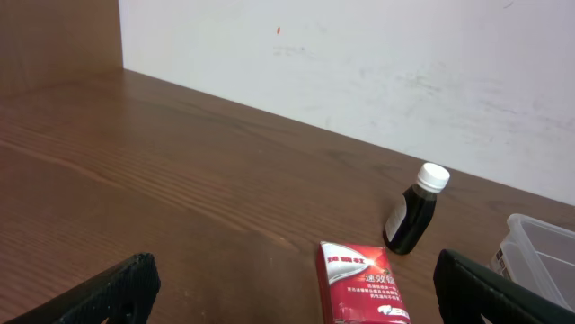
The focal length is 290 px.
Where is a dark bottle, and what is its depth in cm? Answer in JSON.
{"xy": [411, 214], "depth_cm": 32.9}
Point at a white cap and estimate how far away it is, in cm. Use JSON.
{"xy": [434, 175], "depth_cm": 30.9}
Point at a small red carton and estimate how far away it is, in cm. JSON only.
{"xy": [362, 300], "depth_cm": 24.4}
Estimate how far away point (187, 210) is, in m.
0.343
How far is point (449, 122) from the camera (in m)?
0.542
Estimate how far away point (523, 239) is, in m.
0.270
